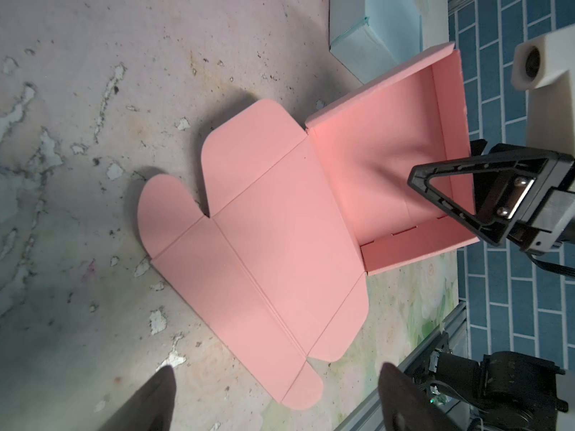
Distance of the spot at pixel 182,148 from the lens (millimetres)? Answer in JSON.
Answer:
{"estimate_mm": 149}
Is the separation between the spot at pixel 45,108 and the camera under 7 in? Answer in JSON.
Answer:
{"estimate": true}
